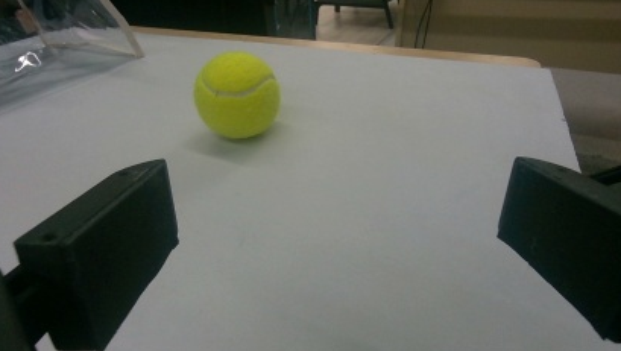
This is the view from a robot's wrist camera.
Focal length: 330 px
When you look at this photo, can you tell me which of the two, point (201, 146) or the ball at (237, 94), is positioned farther away from the camera that took it? -> Point (201, 146)
How far off is point (483, 316) from whoever took this picture? -> Approx. 5.5 inches
What is the distance between point (594, 105) and the ball at (237, 94), measured point to point? -> Approx. 55.7 inches
Under 1 inch from the camera, point (49, 262)? Write 1 for yes and 0 for no. -> 0
What's the range from the camera to point (12, 234)? -> Approx. 7.8 inches
Report the depth value at point (84, 245). -> Approx. 2.3 inches
